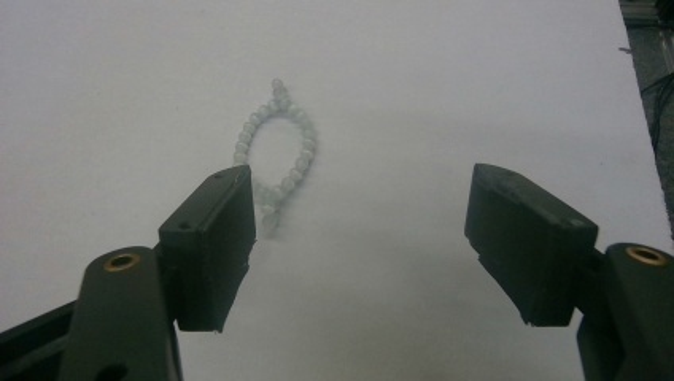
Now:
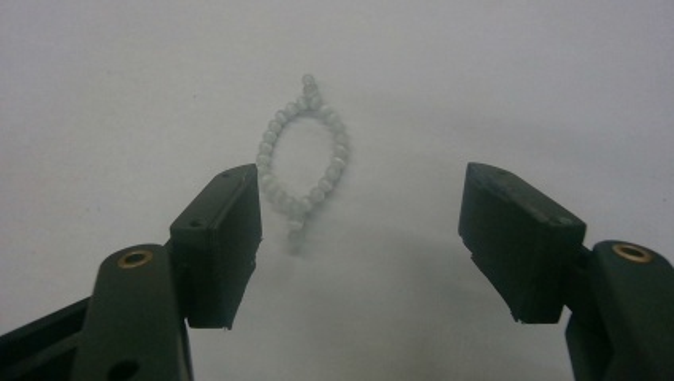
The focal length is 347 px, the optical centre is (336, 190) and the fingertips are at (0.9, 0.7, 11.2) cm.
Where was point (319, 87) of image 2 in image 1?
[289, 90]
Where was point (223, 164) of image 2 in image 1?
[204, 165]
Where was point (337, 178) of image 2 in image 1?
[307, 168]
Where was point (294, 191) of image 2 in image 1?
[267, 182]
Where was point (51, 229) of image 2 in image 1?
[50, 234]
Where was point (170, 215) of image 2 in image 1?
[159, 217]
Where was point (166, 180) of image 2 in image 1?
[152, 185]
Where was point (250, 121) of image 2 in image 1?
[228, 126]
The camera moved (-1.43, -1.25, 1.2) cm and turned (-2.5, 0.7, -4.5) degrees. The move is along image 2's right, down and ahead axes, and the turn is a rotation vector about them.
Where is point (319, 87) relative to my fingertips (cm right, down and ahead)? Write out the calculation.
Match in image 1: (289, 90)
Lens distortion: small
Without the rotation = (289, 90) rotated by (2.5, -0.7, 4.5) degrees = (293, 70)
Shift in x = 293 - 319 = -26 px
Pixels from centre = 293 - 336 = -43 px
Depth = (focal length * move right - pixels from centre * move ahead) / shift = (347 * (-1.43) - (-43) * 1.2) / (-26) = (-496.21 - (-51.6)) / (-26) = -444.61 / (-26) = 17.1 cm
Right of the camera = (x - centre x) * depth / focal length = (319 - 336) * 17.1 / 347 = -0.8 cm
Down from the camera = (y - centre y) * depth / focal length = (87 - 190) * 17.1 / 347 = -5.1 cm
From the fingertips = (right, down, depth) - fingertips = (-0.8, -5.1, 17.1) - (0.9, 0.7, 11.2) = (-1.7, -5.8, 5.9) cm
If I closed now, would that point be between the fingertips? no
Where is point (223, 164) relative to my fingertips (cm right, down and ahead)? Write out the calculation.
Match in image 1: (204, 165)
Lens distortion: small
Without the rotation = (204, 165) rotated by (2.5, -0.7, 4.5) degrees = (201, 139)
Shift in y = 139 - 164 = -25 px
Pixels from centre = 139 - 190 = -51 px
Depth = (focal length * move down - pixels from centre * move ahead) / shift = (347 * (-1.25) - (-51) * 1.2) / (-25) = (-433.75 - (-61.2)) / (-25) = -372.55 / (-25) = 14.9 cm
Right of the camera = (x - centre x) * depth / focal length = (223 - 336) * 14.9 / 347 = -4.9 cm
Down from the camera = (y - centre y) * depth / focal length = (164 - 190) * 14.9 / 347 = -1.1 cm
From the fingertips = (right, down, depth) - fingertips = (-4.9, -1.1, 14.9) - (0.9, 0.7, 11.2) = (-5.8, -1.8, 3.7) cm
If I closed now, would that point be between the fingertips? no
